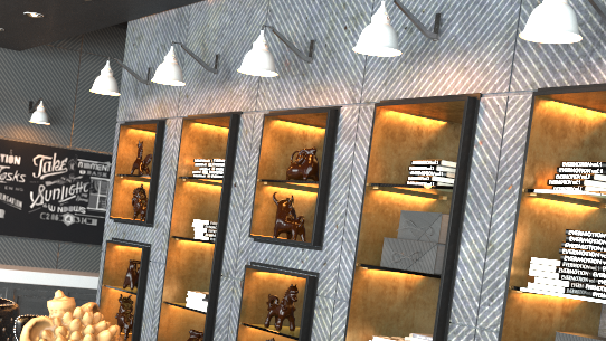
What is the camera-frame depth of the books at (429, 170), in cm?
528.4
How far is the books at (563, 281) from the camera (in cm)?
441.1
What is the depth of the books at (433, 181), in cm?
524.7
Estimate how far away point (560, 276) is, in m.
4.447
